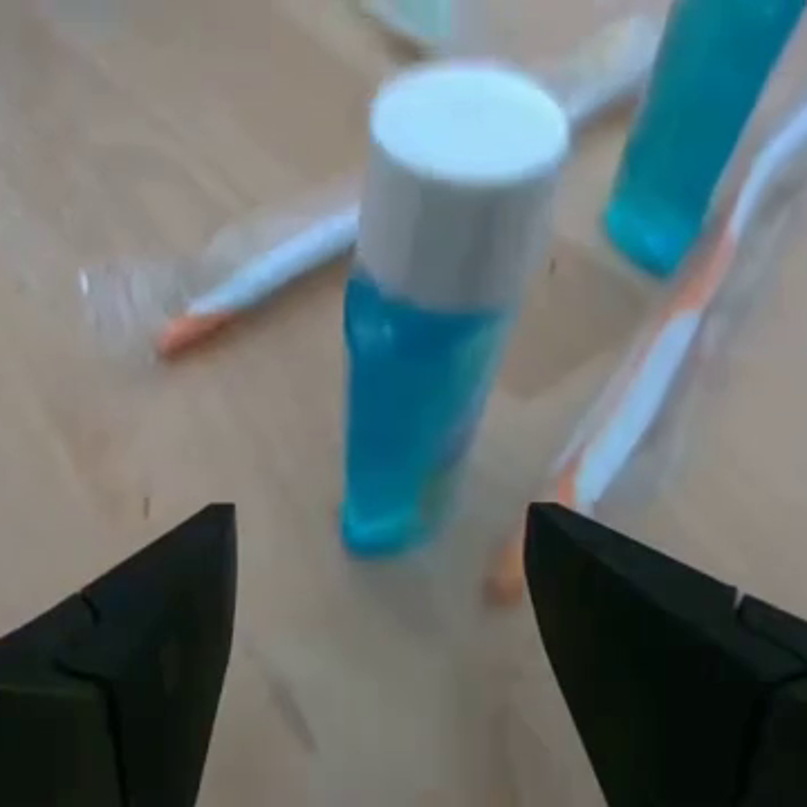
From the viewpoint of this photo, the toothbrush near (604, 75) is 9.2 inches away.
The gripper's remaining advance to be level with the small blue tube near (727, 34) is 2.6 inches.
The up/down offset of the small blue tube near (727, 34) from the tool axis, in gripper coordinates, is 3.0 inches up.
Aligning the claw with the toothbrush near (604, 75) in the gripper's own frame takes 3.4 inches right and 2.9 inches up.
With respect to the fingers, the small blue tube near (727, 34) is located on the right.
